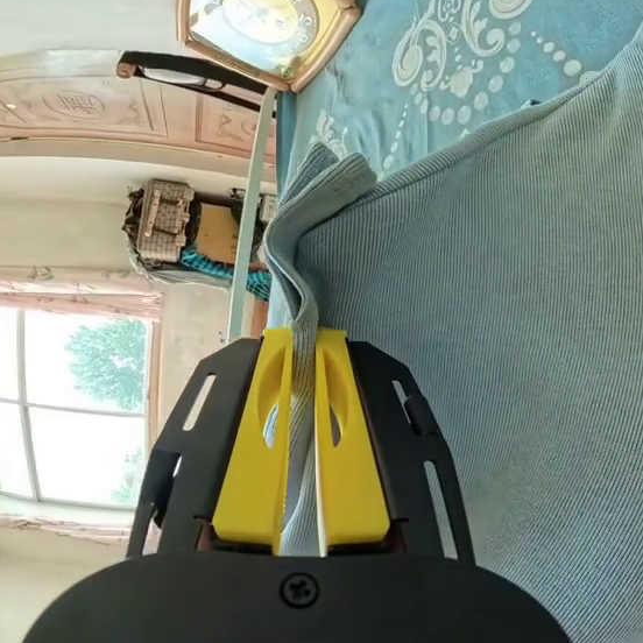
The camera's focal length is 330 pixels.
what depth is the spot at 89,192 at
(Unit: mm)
2189
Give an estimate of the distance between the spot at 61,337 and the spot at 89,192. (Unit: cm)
148.7
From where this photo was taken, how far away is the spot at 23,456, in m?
2.581
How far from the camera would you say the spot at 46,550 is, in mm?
2378
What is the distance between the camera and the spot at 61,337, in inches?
104.0
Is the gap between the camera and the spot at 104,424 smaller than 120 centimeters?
No
